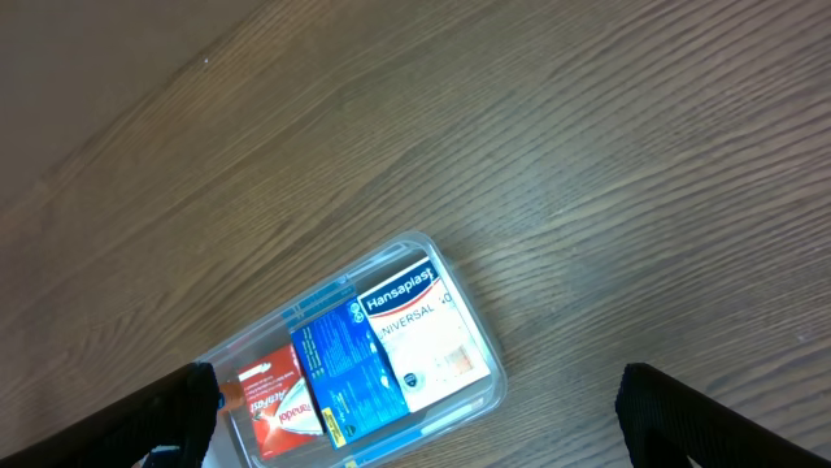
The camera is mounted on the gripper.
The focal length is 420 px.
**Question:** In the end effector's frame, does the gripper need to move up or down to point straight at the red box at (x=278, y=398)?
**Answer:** For pointing at the red box at (x=278, y=398), the required vertical shift in gripper coordinates is down.

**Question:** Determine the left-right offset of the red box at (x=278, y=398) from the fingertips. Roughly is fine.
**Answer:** Roughly 5 in to the left for the red box at (x=278, y=398).

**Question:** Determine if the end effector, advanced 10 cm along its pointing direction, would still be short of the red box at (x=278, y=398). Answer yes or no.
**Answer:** Yes.

